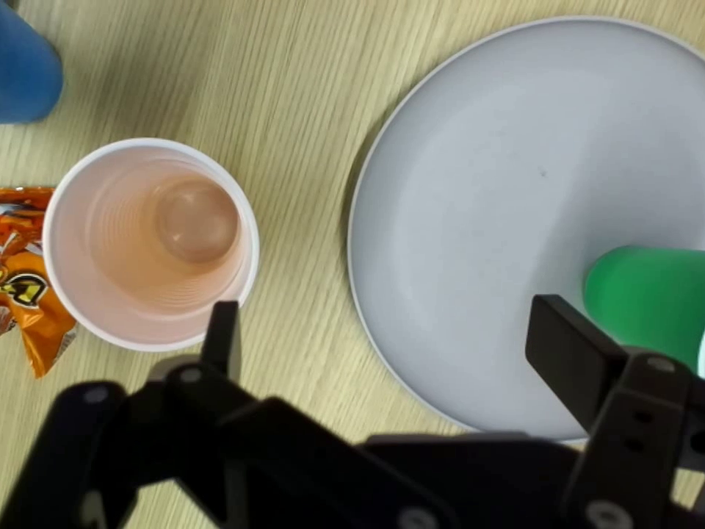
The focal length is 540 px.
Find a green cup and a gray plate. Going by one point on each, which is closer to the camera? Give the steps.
Green cup: pixel (665, 294), depth ≈ 26.4 cm
Gray plate: pixel (561, 151), depth ≈ 34.1 cm
Depths: 26.4 < 34.1
Closer: green cup
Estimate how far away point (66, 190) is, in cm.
22.0
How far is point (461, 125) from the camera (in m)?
0.338
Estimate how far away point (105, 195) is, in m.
0.254
